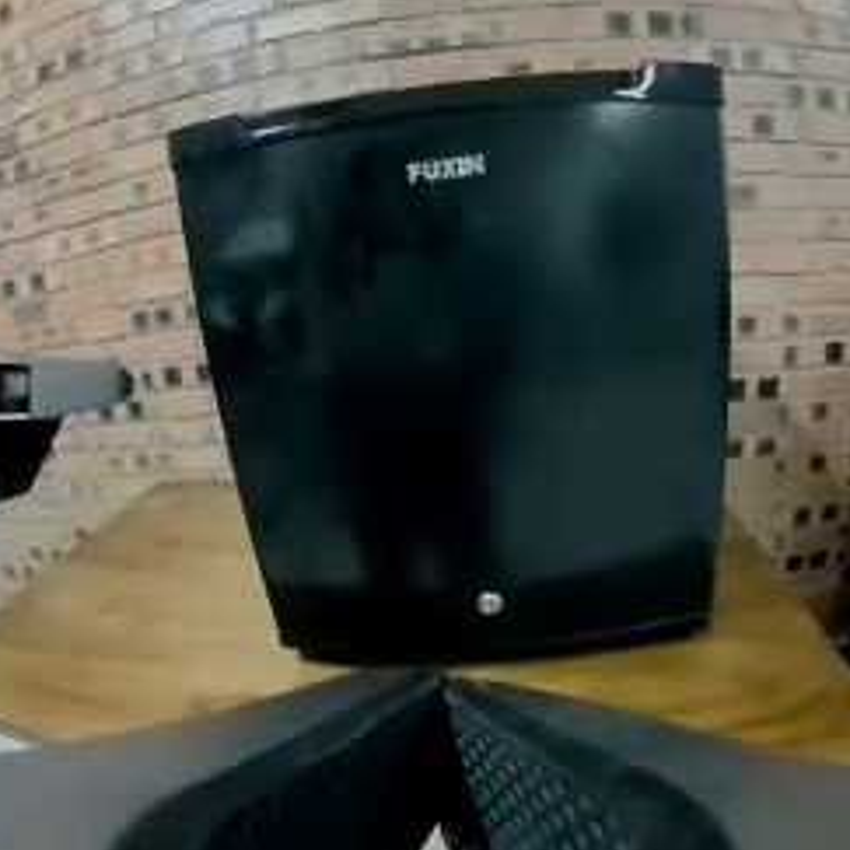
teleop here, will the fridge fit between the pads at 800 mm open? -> Yes.
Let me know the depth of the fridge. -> 385 mm.
